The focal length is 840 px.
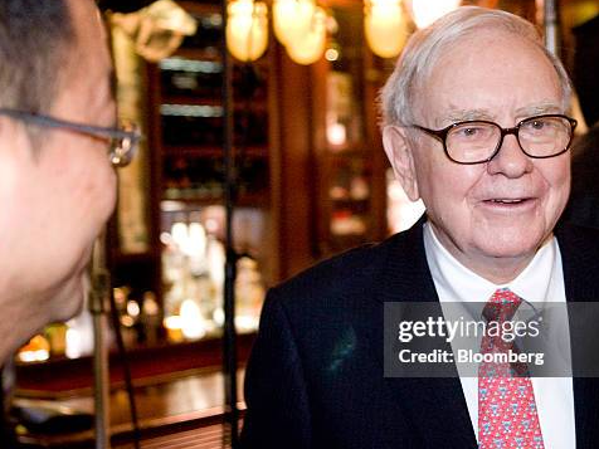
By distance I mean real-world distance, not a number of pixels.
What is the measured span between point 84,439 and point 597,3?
20.1 feet

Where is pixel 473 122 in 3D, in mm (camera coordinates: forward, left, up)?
(1451, -301, 176)

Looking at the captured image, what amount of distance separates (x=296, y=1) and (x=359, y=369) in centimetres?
286

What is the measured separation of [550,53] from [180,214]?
4.22 m

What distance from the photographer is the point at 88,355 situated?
4.77 meters

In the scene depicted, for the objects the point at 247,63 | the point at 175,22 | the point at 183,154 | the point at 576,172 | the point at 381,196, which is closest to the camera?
the point at 576,172

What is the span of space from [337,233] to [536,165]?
5.04 m

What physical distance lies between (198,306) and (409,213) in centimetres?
217

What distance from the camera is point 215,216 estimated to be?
563 centimetres

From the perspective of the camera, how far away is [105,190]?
38.0 inches

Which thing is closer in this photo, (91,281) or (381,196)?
(91,281)

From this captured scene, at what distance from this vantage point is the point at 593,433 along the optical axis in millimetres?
1400

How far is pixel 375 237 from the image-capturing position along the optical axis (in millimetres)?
6736

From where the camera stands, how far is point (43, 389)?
15.0ft

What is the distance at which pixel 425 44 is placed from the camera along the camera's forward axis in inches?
60.5

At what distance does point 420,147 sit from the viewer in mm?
1540

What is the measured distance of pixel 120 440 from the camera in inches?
110

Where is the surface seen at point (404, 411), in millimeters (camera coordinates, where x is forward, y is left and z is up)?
(1461, -184, -328)

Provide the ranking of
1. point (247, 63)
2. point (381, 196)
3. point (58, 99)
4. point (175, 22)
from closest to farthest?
1. point (58, 99)
2. point (247, 63)
3. point (175, 22)
4. point (381, 196)

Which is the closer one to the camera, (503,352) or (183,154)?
(503,352)

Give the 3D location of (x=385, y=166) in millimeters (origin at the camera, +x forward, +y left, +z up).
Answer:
(6854, -702, 471)

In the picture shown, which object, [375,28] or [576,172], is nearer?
[576,172]

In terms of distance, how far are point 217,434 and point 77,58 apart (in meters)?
2.23
